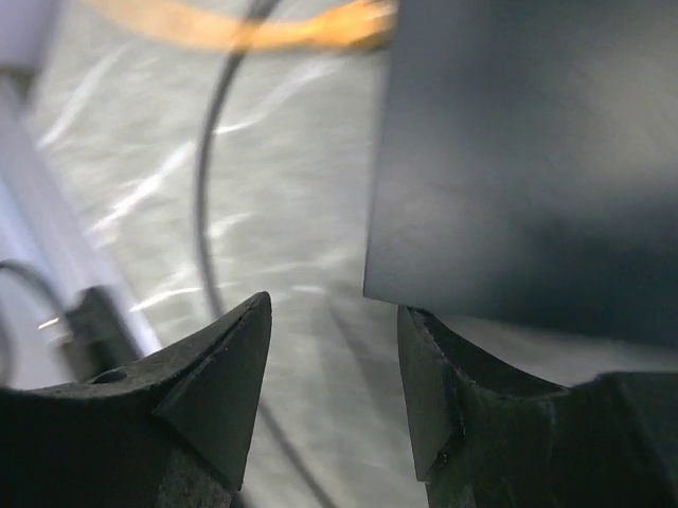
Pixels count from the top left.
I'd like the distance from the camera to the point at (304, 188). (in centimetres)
About 17 centimetres.
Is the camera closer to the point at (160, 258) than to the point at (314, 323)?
No.
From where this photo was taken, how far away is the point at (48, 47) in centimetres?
27 centimetres, roughly.
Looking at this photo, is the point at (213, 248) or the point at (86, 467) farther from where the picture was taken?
The point at (213, 248), by depth.
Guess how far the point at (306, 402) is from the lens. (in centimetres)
Depth: 18 centimetres.
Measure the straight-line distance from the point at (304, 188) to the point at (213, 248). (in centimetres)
They're about 6 centimetres apart.
